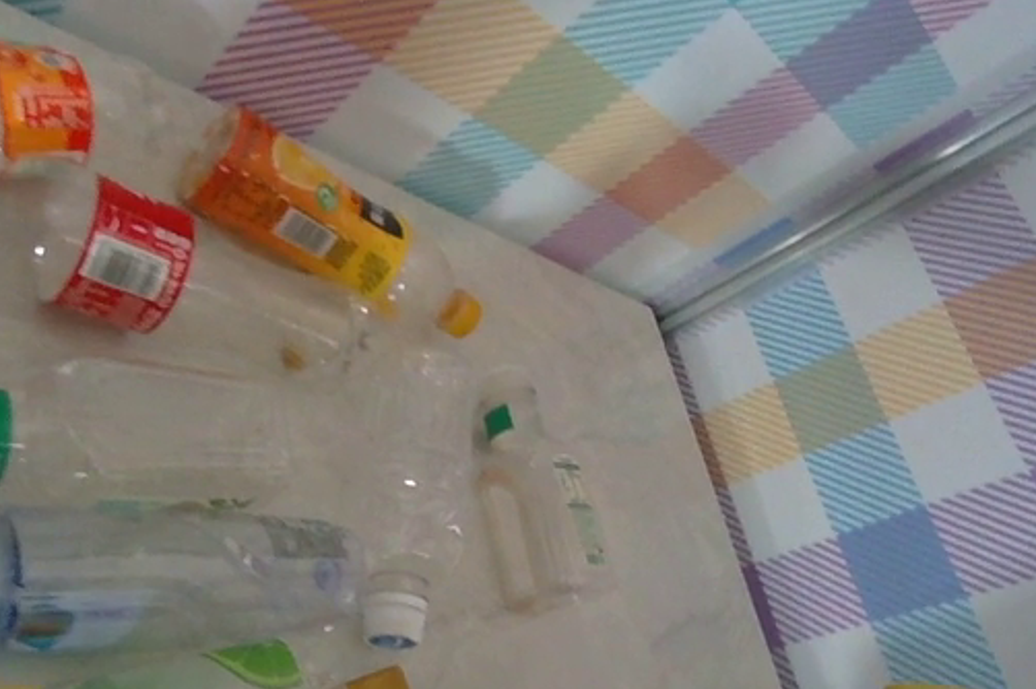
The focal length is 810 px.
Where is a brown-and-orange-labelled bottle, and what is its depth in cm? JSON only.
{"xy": [252, 178], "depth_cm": 43.2}
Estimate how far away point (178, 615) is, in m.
0.312
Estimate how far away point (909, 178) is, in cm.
77.1
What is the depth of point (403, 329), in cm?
54.9
